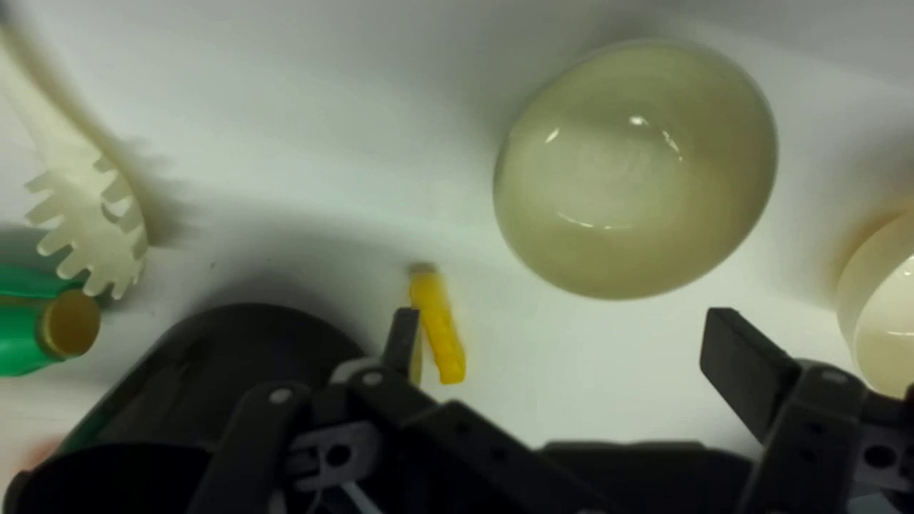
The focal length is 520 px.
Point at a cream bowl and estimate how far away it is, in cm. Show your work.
Location: (636, 178)
Edge pixels: (559, 78), (716, 266)
Size in pixels = √((716 - 559)² + (266 - 78)²) = 245 px
Physical size ≈ 8.0 cm
Depth = focal length · physical size / size in pixels = 520 · 8.0 / 245 = 17.0 cm
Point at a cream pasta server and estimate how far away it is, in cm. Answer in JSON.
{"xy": [93, 215], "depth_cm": 19.2}
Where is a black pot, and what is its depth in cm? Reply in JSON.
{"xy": [250, 343], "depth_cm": 19.9}
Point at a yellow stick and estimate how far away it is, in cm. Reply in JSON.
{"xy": [439, 331], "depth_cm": 22.0}
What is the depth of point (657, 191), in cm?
18.4
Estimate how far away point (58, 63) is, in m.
0.176
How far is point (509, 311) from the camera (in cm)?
22.5
